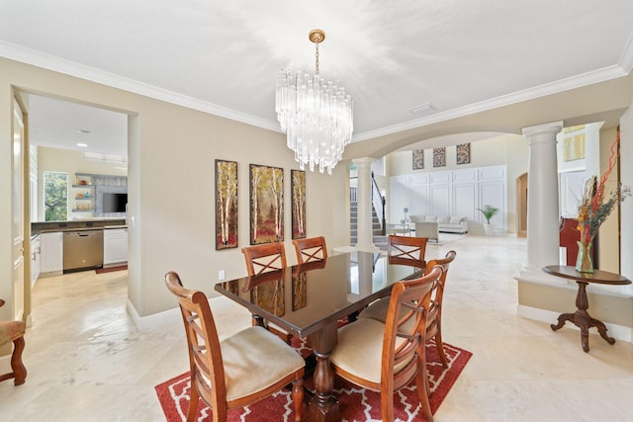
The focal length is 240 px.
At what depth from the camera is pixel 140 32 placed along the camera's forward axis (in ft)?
5.77

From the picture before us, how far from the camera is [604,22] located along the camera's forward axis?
5.52 feet

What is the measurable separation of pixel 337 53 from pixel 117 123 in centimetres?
328

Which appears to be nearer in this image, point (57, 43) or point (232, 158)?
point (57, 43)

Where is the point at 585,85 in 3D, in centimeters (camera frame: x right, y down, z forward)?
(259, -121, 235)

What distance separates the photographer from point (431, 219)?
36.2 feet

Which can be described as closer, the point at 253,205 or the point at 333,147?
the point at 333,147

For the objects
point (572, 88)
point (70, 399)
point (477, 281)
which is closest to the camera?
point (70, 399)

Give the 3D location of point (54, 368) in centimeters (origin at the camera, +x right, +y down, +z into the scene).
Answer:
(-204, 123, 191)

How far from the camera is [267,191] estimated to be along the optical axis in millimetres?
3553

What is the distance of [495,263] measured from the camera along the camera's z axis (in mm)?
5203

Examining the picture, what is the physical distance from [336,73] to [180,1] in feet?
4.25

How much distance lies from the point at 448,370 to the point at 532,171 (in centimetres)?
236

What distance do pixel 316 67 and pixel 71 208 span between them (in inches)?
268

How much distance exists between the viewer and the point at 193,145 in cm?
290

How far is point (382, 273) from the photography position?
2.05m

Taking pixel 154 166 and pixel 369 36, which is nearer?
pixel 369 36

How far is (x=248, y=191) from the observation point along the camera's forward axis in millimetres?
3381

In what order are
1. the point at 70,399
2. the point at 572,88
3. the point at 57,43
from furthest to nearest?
the point at 572,88, the point at 57,43, the point at 70,399

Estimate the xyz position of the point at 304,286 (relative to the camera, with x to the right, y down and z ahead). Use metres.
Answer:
(-0.09, 0.54, 1.75)

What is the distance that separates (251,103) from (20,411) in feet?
10.2

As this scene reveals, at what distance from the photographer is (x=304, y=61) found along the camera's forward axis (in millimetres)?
2100

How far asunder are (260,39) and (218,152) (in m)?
1.63
